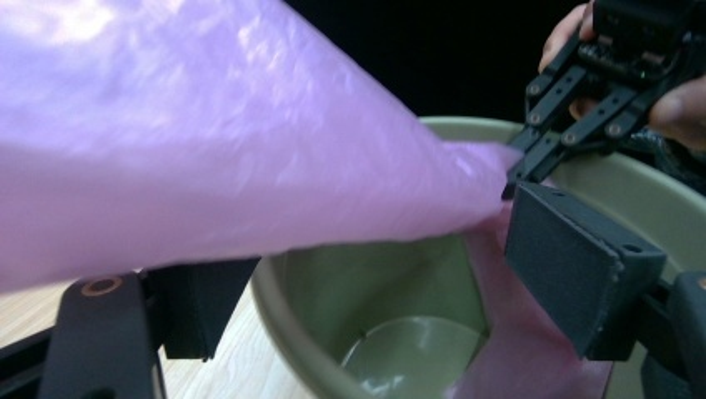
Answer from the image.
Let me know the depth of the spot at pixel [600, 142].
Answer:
8.0 in
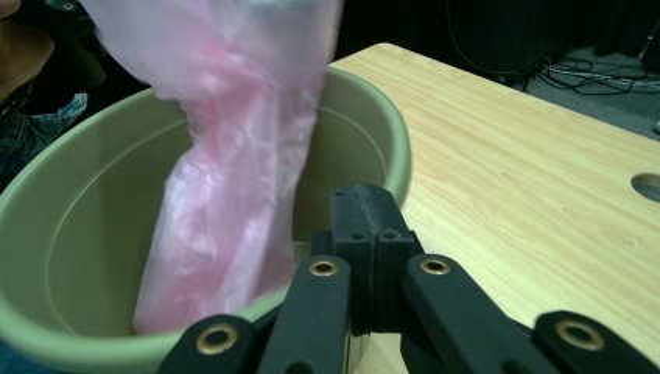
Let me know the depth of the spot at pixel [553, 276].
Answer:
12.3 in
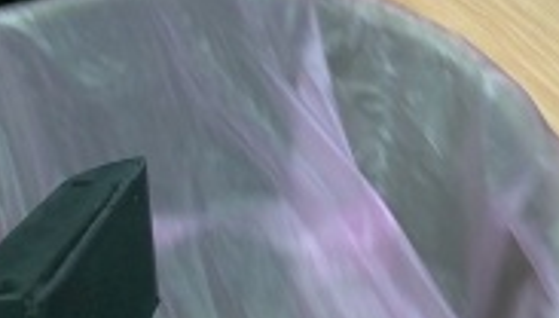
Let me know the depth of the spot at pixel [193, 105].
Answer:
9.6 in
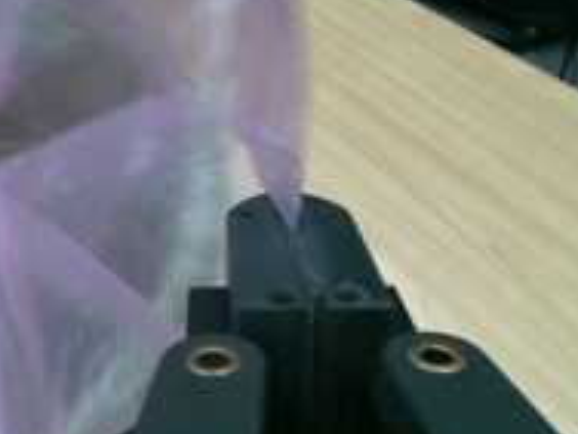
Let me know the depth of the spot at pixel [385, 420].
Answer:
2.8 in
